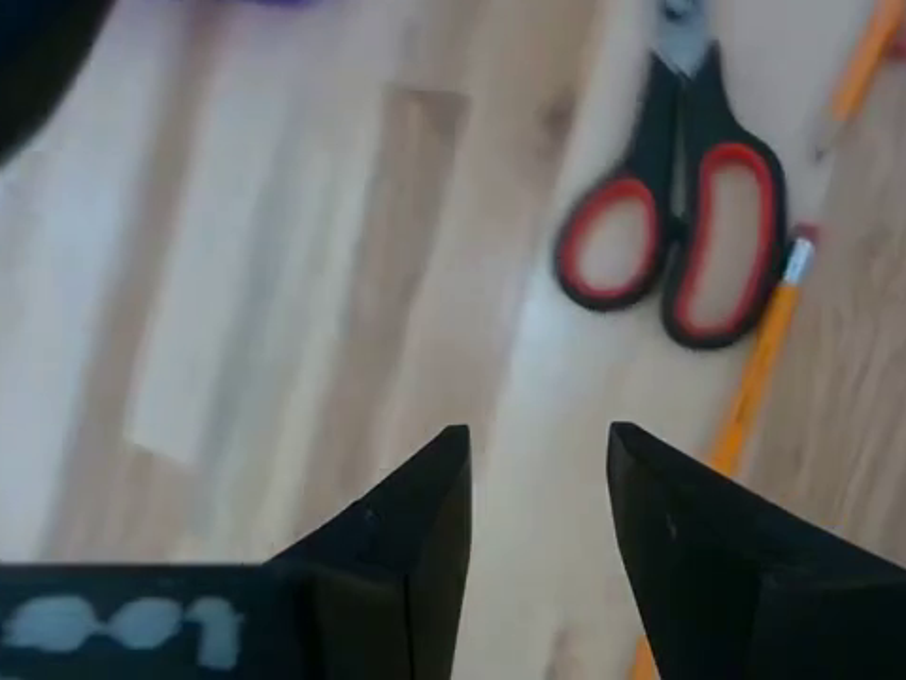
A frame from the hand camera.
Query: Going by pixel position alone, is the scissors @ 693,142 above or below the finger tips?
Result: above
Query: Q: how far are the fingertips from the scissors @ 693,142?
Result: 14.1 centimeters
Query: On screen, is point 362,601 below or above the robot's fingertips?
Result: below
